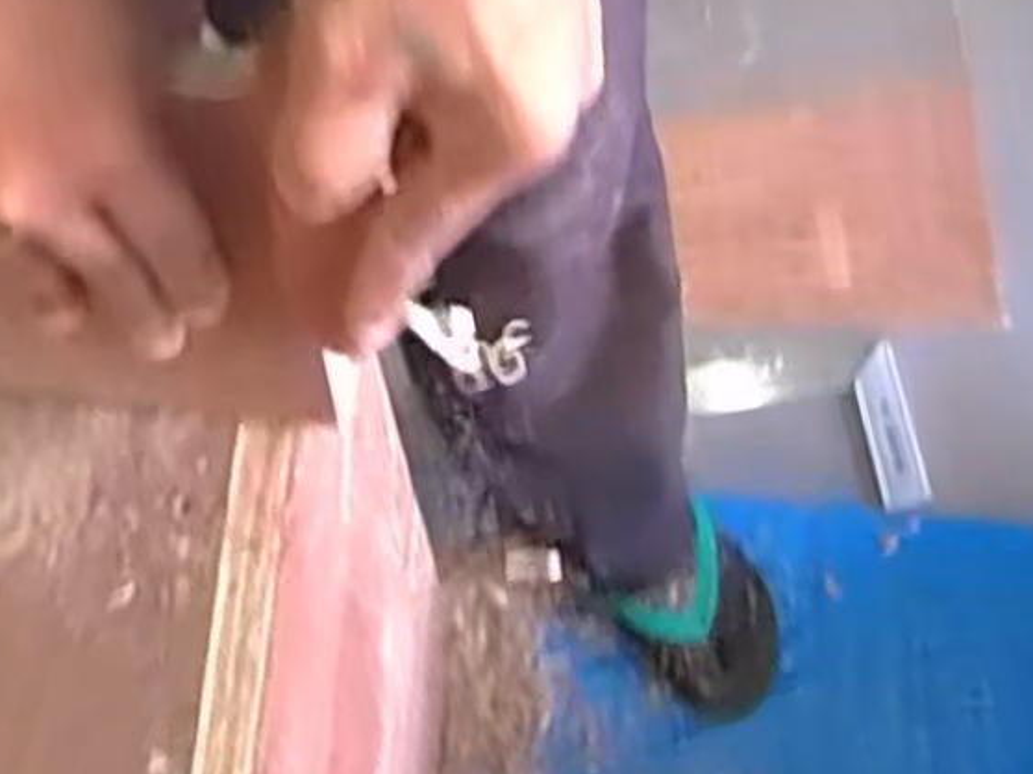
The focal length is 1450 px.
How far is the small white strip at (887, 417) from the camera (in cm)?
116.0
